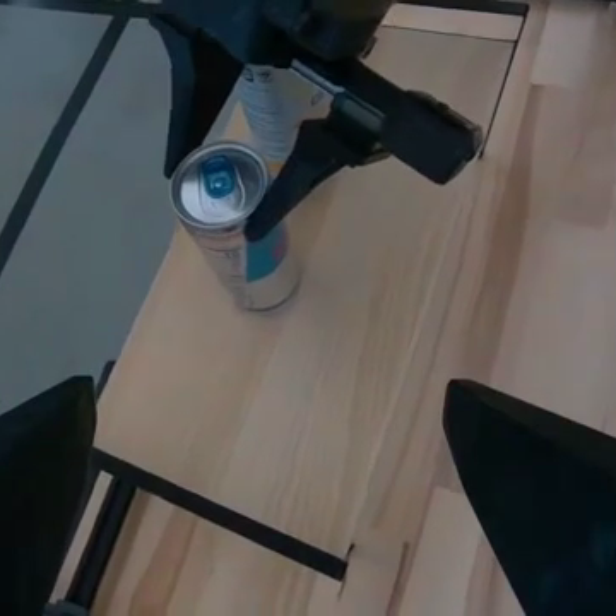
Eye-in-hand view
(1) If I'm the end effector, what's the offset to the blue-tab can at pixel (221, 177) from my fingertips? (Unit: mm) A rough figure will do.
Solution: left 18 mm, up 25 mm and forward 192 mm
